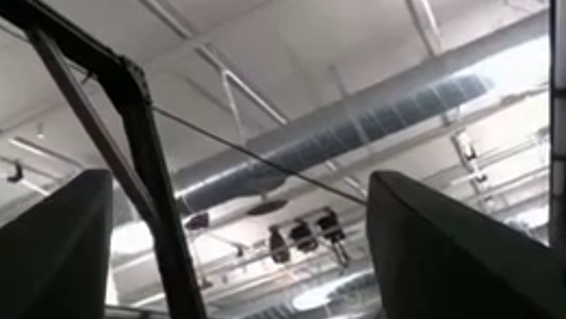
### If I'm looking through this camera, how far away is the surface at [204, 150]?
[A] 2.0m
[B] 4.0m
B

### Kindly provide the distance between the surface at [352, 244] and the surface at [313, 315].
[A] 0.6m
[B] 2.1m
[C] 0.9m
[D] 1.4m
A

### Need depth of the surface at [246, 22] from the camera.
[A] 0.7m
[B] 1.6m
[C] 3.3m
C

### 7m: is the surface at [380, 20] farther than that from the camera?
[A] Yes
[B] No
B

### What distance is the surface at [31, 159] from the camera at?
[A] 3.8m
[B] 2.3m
A

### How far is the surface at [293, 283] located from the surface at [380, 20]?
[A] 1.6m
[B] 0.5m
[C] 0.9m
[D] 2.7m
D

